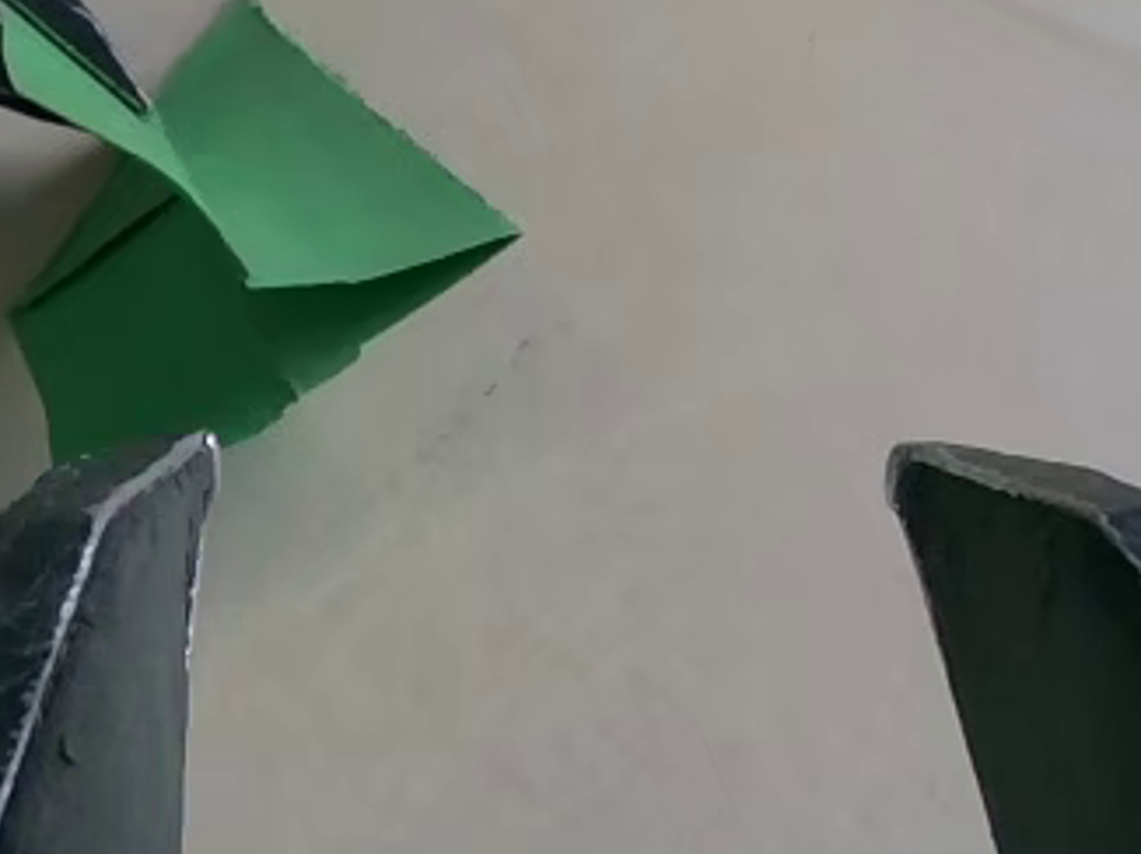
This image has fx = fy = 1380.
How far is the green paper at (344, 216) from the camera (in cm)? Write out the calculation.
Actual size ≈ 7.2 cm
Edge pixels: (76, 232), (492, 208)
Size in the image = √((492 - 76)² + (232 - 208)²) = 417 px
Distance from the camera = focal length × actual size / size in the image = 1380 × 7.2 / 417 = 23.8 cm
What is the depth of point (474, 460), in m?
0.20
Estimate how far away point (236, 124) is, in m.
0.25
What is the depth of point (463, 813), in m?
0.17
